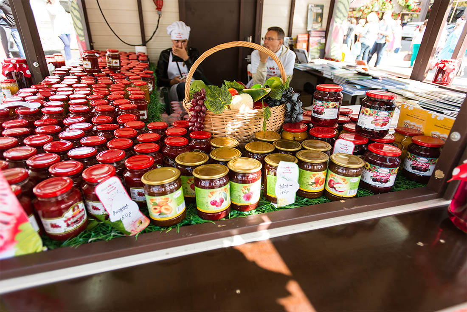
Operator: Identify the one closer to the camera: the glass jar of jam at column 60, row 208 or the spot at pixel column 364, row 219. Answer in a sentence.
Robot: In the comparison between the glass jar of jam at column 60, row 208 and the spot at pixel column 364, row 219, the closer to the camera is the glass jar of jam at column 60, row 208.
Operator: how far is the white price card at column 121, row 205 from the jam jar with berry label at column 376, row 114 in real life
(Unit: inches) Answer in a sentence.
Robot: The actual distance between the jam jar with berry label at column 376, row 114 and the white price card at column 121, row 205 is close to 30.5 in.
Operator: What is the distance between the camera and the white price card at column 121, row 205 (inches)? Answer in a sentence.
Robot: Looking through the camera, the white price card at column 121, row 205 is about 29.0 in away.
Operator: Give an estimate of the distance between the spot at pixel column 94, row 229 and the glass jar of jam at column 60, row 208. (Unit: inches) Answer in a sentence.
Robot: The Euclidean distance from the spot at pixel column 94, row 229 to the glass jar of jam at column 60, row 208 measures 4.4 in.
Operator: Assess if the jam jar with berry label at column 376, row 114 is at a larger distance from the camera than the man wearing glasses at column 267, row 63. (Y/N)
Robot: N
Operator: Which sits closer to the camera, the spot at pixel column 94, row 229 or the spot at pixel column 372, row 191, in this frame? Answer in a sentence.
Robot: When the spot at pixel column 94, row 229 and the spot at pixel column 372, row 191 are compared by distance to the camera, the closer is the spot at pixel column 94, row 229.
